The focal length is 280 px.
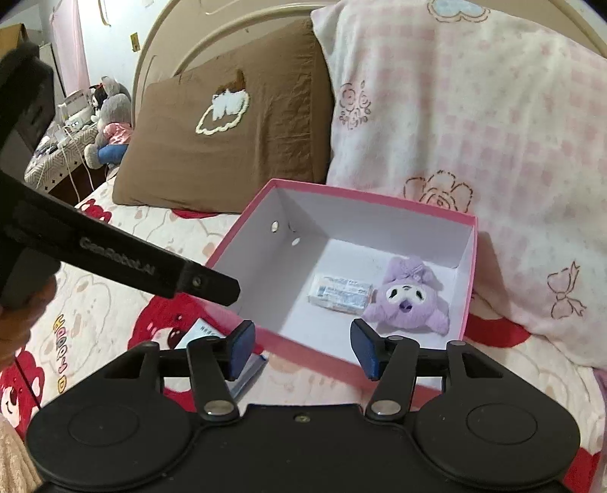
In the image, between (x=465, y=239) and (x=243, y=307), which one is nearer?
(x=465, y=239)

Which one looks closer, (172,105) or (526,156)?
(526,156)

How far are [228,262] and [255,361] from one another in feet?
0.428

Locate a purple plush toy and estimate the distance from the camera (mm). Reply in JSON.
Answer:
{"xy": [404, 299], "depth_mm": 316}

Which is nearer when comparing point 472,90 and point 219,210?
point 472,90

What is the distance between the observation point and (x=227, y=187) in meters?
0.491

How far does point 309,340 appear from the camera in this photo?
1.155 feet

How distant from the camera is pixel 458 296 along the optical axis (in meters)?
0.290

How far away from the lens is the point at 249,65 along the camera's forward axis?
398mm

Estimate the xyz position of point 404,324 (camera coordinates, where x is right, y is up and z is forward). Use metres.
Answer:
(0.122, -0.072, 0.312)

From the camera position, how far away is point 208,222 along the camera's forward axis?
20.73 inches

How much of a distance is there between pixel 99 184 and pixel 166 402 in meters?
1.462

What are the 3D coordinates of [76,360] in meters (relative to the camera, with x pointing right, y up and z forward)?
(-0.407, -0.176, 0.369)

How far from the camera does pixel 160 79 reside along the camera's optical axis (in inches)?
26.03

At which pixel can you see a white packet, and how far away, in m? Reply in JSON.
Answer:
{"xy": [341, 294], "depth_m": 0.356}

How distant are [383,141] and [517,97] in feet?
0.611

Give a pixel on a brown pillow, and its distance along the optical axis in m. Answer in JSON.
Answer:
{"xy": [227, 125], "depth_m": 0.451}

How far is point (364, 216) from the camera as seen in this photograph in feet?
1.209

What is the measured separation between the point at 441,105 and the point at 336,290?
0.878 feet

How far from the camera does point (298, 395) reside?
1.020ft

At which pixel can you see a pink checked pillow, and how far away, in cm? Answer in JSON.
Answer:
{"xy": [474, 113], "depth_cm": 24.2}
